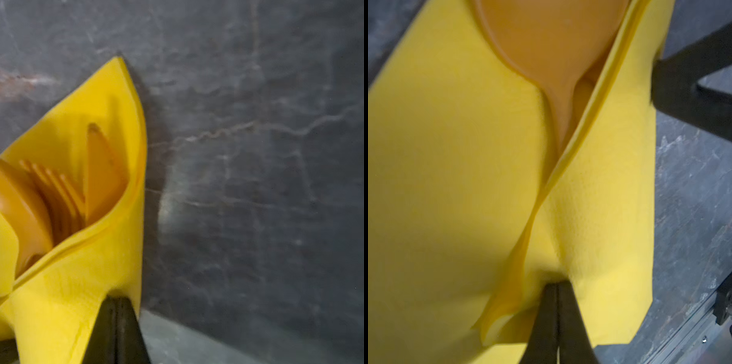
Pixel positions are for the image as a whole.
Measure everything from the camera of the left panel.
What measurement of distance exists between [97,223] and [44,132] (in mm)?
35

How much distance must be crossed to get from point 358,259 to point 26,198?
0.095 meters

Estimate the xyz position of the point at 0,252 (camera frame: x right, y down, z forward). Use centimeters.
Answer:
(-8.6, 3.2, 10.9)

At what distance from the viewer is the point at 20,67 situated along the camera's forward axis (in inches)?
2.96

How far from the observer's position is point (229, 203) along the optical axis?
79mm

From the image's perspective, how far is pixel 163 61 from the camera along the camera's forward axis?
0.067 metres

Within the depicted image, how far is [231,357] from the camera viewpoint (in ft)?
0.331

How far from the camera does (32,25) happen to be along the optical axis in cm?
6.9

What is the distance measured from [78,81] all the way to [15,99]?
0.092 feet

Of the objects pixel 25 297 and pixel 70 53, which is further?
pixel 25 297

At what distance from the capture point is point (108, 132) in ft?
0.247

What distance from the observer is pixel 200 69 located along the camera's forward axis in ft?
0.219

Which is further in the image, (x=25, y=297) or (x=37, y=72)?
(x=25, y=297)

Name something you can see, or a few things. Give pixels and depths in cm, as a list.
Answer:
- utensils (20,203): 8.2 cm
- paper napkin (80,304): 9.1 cm

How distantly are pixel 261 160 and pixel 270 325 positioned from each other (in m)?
0.050

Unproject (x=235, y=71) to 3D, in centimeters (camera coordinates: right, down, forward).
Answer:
(1.2, -2.5, 6.6)

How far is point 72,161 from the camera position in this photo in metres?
0.081
